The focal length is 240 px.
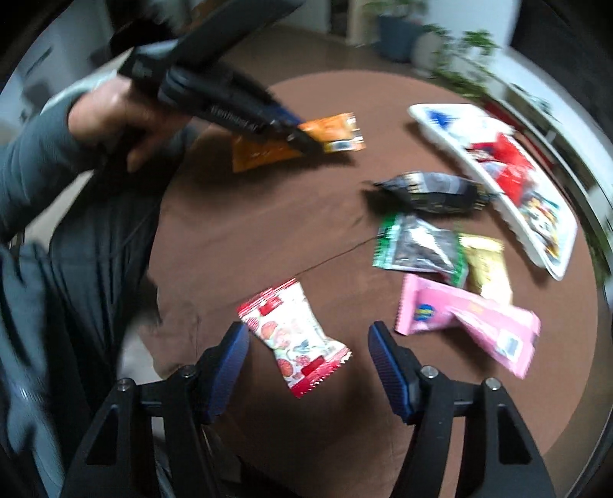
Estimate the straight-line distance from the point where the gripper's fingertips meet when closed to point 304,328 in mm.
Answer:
12

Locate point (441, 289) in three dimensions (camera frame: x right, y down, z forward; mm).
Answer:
(93, 16, 144)

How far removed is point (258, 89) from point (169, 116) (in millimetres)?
75

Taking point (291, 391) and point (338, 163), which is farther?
point (338, 163)

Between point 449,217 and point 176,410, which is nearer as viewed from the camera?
point 176,410

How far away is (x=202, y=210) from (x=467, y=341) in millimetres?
232

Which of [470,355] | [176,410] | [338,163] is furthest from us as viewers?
[338,163]

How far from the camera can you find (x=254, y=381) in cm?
12.9

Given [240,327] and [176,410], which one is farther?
[240,327]

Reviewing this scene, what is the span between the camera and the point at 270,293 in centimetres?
14.9

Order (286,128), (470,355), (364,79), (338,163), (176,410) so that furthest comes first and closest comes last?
(364,79)
(338,163)
(286,128)
(470,355)
(176,410)

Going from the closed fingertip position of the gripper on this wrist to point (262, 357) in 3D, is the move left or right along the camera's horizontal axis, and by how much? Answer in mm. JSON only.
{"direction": "left", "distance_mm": 29}

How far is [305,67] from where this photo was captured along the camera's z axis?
59.27 inches

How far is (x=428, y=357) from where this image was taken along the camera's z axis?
0.434ft

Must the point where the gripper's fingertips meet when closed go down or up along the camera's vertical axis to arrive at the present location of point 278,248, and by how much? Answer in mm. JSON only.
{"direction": "up", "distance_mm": 49}

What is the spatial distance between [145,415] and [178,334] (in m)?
0.090

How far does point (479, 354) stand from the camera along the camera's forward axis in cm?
13.0

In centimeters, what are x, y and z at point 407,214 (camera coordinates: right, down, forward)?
(8.1, -4.2, 17.5)

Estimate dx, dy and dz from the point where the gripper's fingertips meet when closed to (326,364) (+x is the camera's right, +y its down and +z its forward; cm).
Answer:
(1.0, 2.3, 0.3)

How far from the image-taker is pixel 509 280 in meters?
0.153

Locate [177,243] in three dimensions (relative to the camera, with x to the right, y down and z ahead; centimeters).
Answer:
(-10.3, -1.8, 16.5)

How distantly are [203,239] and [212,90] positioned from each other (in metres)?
0.108

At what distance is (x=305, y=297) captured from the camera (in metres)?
0.148

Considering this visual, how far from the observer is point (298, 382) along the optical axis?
12.8cm

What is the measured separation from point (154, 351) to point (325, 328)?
0.122 metres

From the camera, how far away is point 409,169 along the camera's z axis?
0.654 feet

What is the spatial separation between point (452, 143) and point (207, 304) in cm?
28.6
